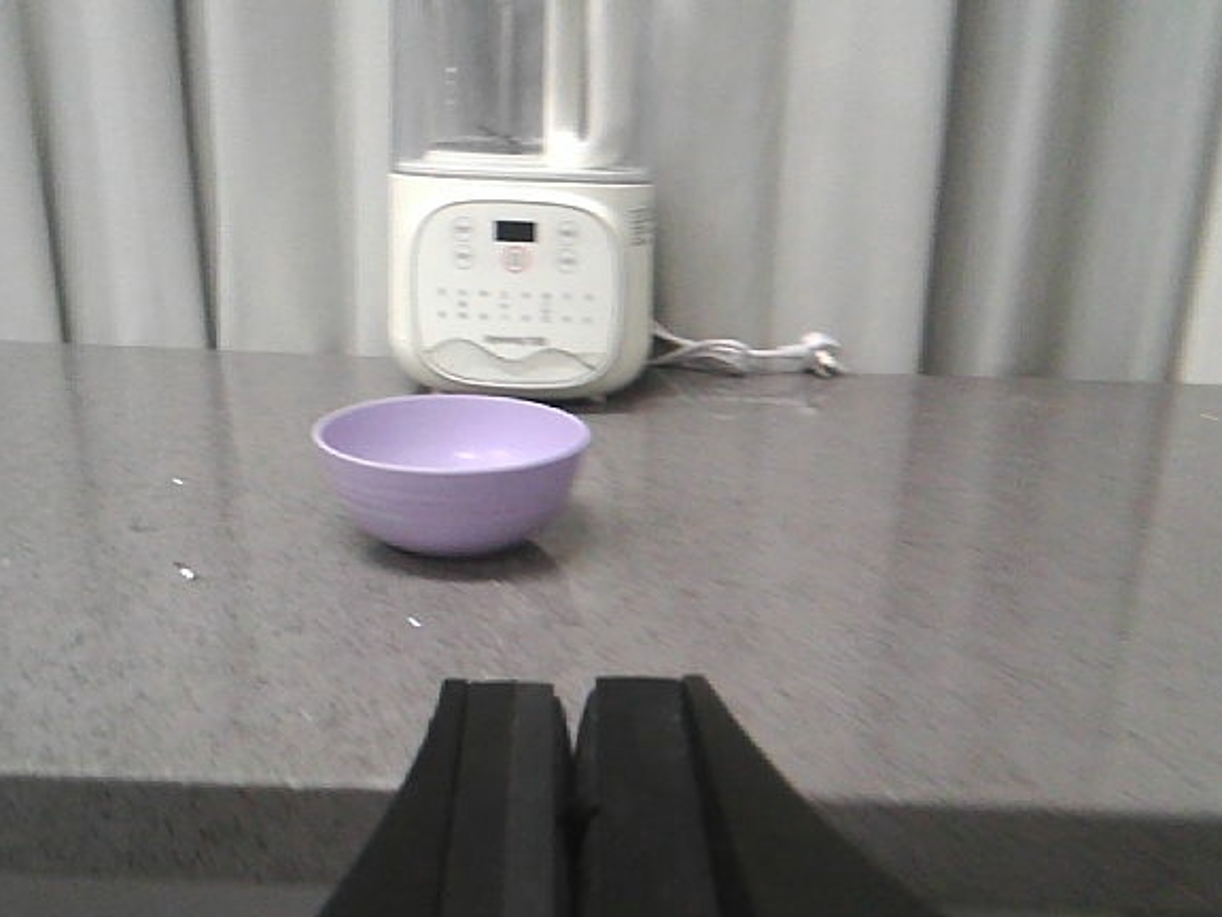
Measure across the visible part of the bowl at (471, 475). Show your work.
Actual size: about 11.3 cm
Endpoints: (329, 475), (573, 475)
Apparent size = 573 - 329 = 244 px
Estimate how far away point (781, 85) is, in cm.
90.8
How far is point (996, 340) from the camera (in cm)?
94.9
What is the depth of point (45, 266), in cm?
95.1
